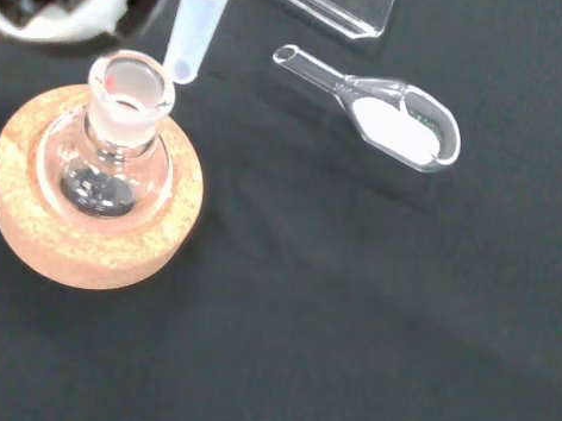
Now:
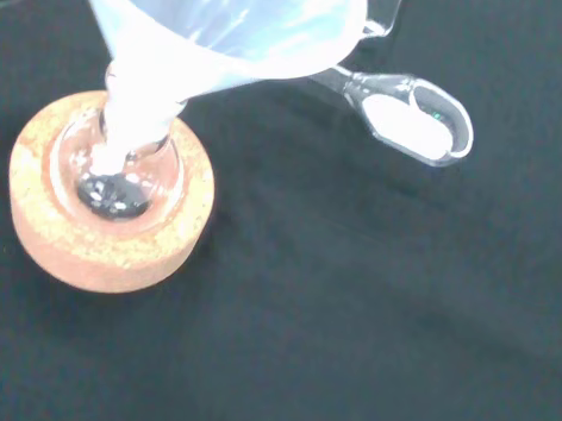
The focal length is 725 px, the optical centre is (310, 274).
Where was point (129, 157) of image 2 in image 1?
[116, 157]
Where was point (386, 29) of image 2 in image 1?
[378, 30]
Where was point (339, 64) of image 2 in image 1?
[331, 65]
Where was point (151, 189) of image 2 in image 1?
[139, 188]
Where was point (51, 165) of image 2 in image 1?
[37, 160]
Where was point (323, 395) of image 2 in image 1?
[303, 399]
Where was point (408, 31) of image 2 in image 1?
[400, 33]
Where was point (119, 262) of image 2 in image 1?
[105, 261]
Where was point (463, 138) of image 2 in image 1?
[451, 145]
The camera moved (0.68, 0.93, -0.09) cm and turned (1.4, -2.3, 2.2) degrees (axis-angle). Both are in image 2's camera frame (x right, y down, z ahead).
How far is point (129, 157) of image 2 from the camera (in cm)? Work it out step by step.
Same point in image 1: (116, 157)
Lens distortion: small
Corrected for the turn = (116, 157) rotated by (-1.4, 2.3, -2.2) degrees = (144, 183)
Shift in y = 183 − 157 = 26 px
Pixels from centre = 183 − 274 = -91 px
Depth = (focal length × move down − pixels from centre × move ahead) / shift = (725 × 0.93 − (-91) × (-0.09)) / 26 = (674.25 − 8.19) / 26 = 666.06 / 26 = 25.6 cm
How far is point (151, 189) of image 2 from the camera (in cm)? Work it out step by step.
Same point in image 1: (139, 188)
Lens distortion: small
Corrected for the turn = (139, 188) rotated by (-1.4, 2.3, -2.2) degrees = (167, 213)
Shift in y = 213 − 189 = 24 px
Pixels from centre = 213 − 274 = -61 px
Depth = (focal length × move down − pixels from centre × move ahead) / shift = (725 × 0.93 − (-61) × (-0.09)) / 24 = (674.25 − 5.49) / 24 = 668.76 / 24 = 27.9 cm
